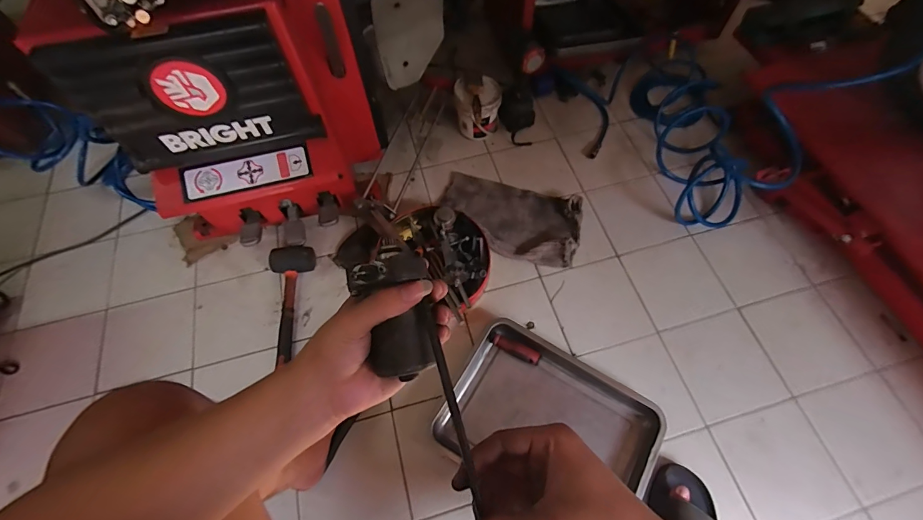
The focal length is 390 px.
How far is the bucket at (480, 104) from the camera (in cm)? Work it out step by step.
Edges: (481, 76), (481, 140)
Physical size ≈ 17.8 cm
Size in the image = 140 − 76 = 64 px
Depth = focal length × physical size / size in the image = 390 × 17.8 / 64 = 108.5 cm
